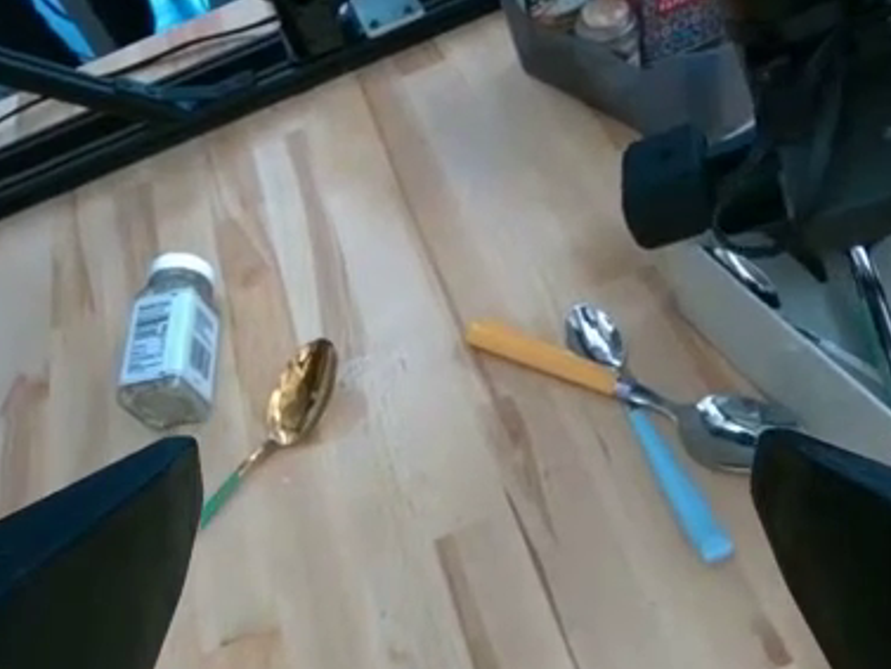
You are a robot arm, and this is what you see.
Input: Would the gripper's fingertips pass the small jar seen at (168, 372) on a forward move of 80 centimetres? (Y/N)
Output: Y
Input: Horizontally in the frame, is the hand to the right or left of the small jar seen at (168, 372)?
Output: right
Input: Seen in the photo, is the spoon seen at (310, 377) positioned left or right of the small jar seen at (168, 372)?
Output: right
